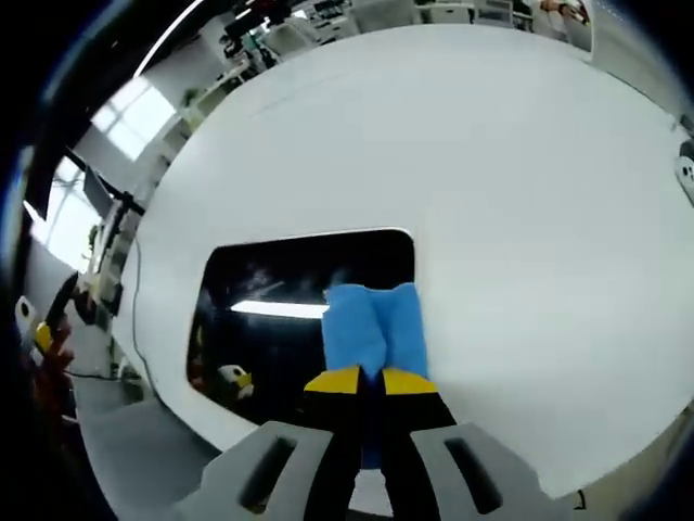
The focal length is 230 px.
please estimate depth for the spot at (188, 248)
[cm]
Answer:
26.6 centimeters
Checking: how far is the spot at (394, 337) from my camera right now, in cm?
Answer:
11.0 centimeters
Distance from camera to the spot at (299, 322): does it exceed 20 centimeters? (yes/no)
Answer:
No
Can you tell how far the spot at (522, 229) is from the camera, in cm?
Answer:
13.3 centimeters
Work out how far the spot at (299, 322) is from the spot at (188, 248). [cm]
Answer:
24.5 centimeters
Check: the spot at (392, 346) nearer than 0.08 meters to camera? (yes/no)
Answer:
No
